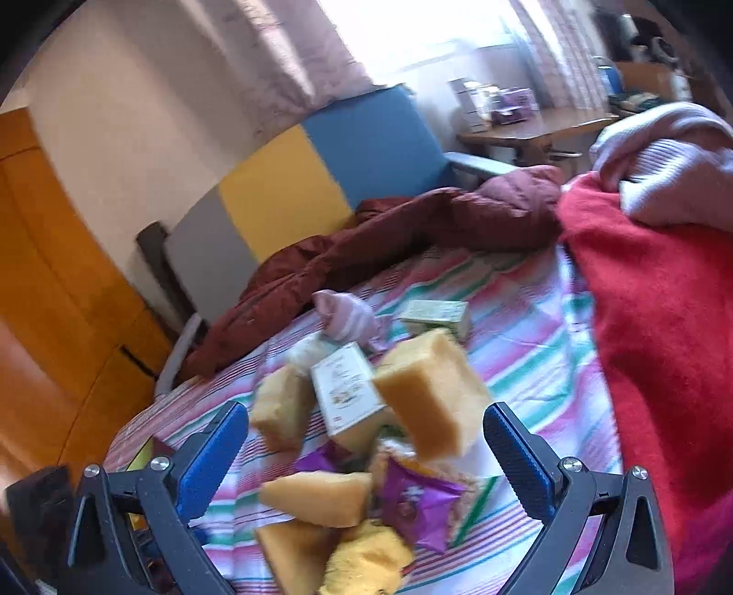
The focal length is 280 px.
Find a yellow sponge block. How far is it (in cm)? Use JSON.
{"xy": [439, 399], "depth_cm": 15.2}
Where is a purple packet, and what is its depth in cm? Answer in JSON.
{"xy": [416, 503], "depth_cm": 13.7}
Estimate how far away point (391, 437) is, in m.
0.209
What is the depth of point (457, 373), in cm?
16.1
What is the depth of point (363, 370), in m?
0.254
